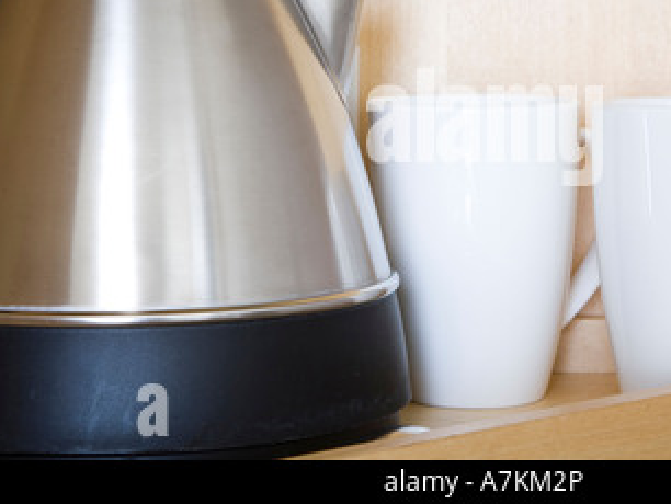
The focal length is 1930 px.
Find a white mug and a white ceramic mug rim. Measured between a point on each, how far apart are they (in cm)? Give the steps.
White mug: at (479, 237), depth ≈ 75.6 cm
White ceramic mug rim: at (468, 99), depth ≈ 79.1 cm
Offset across the image ≈ 5.5 cm
Depth offset = 79.1 - 75.6 = 3.5 cm
Straight-line distance = √(offset across the image² + depth offset²) = √(5.5² + 3.5²) = 6.5 cm
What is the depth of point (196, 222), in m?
0.67
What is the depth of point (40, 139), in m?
0.67
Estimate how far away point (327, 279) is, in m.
0.69
